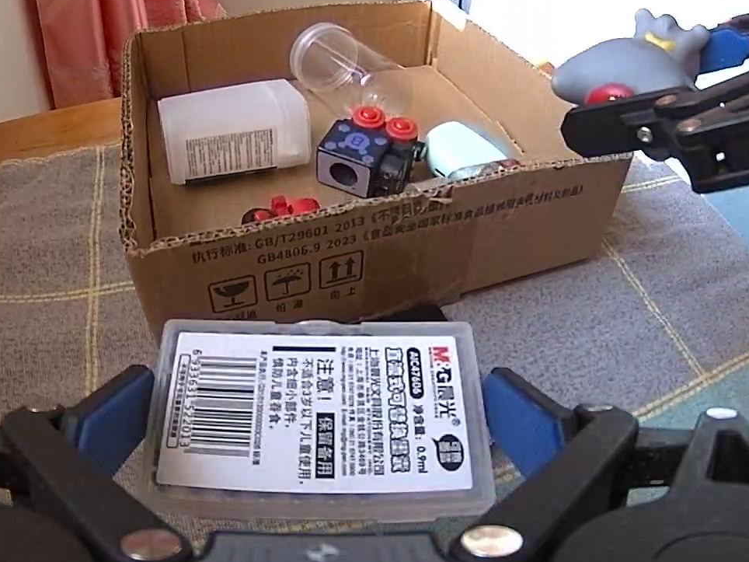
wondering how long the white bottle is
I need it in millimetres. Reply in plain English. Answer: It's about 82 mm long.
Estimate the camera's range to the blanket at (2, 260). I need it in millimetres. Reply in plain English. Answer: Somewhere near 311 mm.
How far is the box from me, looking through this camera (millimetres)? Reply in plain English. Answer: About 256 mm.
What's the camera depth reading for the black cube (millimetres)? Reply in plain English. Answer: The camera is 314 mm from the black cube.
